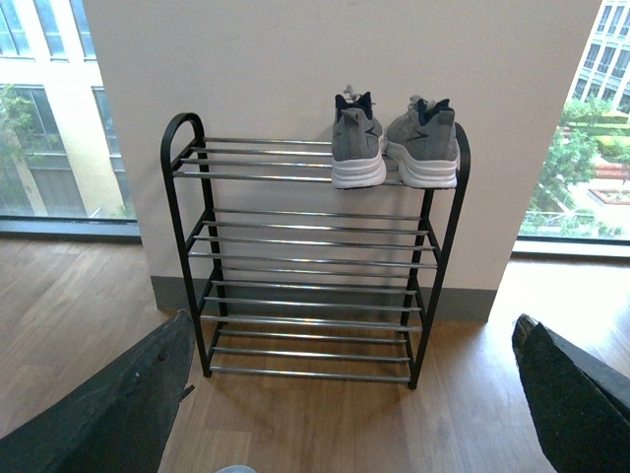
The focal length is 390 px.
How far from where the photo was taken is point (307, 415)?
83.5 cm

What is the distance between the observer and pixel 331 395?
2.869ft

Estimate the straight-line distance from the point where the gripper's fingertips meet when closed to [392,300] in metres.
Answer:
0.92

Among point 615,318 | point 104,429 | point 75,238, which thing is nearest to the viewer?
point 104,429

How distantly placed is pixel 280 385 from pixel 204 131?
0.57 metres

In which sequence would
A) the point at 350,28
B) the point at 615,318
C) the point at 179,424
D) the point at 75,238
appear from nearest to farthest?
the point at 350,28
the point at 179,424
the point at 615,318
the point at 75,238

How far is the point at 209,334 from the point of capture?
981 mm

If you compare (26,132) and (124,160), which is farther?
(26,132)

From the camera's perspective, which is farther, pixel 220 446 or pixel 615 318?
pixel 615 318

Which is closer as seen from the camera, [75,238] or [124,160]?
[124,160]

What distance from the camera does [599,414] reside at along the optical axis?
7.2 cm

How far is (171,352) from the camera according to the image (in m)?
0.09

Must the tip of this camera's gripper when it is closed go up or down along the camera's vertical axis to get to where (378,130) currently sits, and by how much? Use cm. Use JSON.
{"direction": "up", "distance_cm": 18.8}

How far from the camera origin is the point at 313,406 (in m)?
0.85

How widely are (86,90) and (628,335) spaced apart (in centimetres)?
171.6

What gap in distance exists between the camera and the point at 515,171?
81.2 cm

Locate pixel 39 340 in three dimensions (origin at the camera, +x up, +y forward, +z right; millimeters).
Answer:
(-276, 1086, -767)

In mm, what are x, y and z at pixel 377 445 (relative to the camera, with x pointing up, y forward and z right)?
(-409, 782, 126)

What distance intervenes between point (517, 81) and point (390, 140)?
0.29 metres

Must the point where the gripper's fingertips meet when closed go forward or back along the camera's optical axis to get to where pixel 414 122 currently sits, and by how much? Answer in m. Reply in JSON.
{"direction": "forward", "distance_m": 0.472}

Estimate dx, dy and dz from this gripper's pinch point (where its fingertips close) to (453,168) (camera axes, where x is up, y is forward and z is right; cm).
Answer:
(13.0, 47.8, 19.6)

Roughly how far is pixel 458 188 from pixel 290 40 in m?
0.39

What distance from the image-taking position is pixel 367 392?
880 millimetres

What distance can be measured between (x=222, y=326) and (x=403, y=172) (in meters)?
0.65

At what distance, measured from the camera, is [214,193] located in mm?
865

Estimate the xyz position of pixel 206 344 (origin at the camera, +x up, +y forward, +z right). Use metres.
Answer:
(-0.251, 0.958, -0.265)

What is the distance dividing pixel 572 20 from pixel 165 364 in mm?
833
